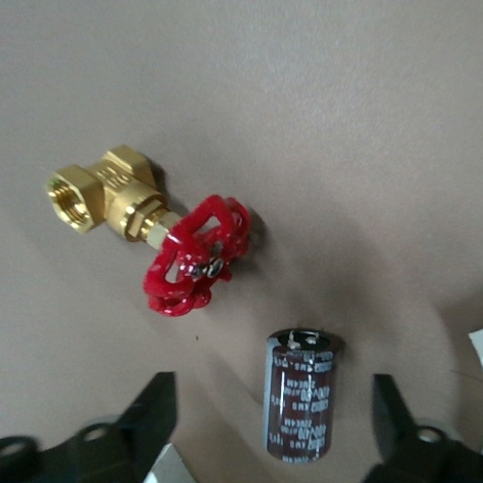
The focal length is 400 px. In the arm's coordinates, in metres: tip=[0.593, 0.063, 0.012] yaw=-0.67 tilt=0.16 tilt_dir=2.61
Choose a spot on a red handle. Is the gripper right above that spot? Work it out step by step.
Red handle: at (160, 283)
Spot straight below the gripper: (273, 400)
Gap right in the picture ~ -0.030 m
Gap up in the picture ~ 0.054 m
Picture right, in the arm's axes = (cos(yaw), sin(yaw)) = (cos(-0.67), sin(-0.67)) = (0.784, -0.621)
Picture up, in the arm's axes = (-sin(yaw), cos(yaw)) = (0.621, 0.784)
Move = gap right * picture right + gap up * picture up = -0.030 * (0.784, -0.621) + 0.054 * (0.621, 0.784) = (0.010, 0.061) m
New position = tip + move = (0.593, 0.063) + (0.010, 0.061) = (0.603, 0.124) m
Length of the move = sqrt(0.010**2 + 0.061**2) = 0.062 m
Lined up (within 0.02 m)? 0.062 >= 0.02, so no
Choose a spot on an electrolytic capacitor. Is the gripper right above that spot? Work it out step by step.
Electrolytic capacitor: at (297, 392)
Spot straight below the gripper: (273, 400)
Gap right in the picture ~ 0.012 m
Gap up in the picture ~ 0.009 m
Picture right, in the arm's axes = (cos(yaw), sin(yaw)) = (cos(-0.67), sin(-0.67)) = (0.784, -0.621)
Picture up, in the arm's axes = (-sin(yaw), cos(yaw)) = (0.621, 0.784)
Move = gap right * picture right + gap up * picture up = 0.012 * (0.784, -0.621) + 0.009 * (0.621, 0.784) = (0.015, 0.000) m
New position = tip + move = (0.593, 0.063) + (0.015, 0.000) = (0.608, 0.063) m
Length of the move = sqrt(0.015**2 + 0.000**2) = 0.015 m
Lined up (within 0.02 m)? 0.015 < 0.02, so yes
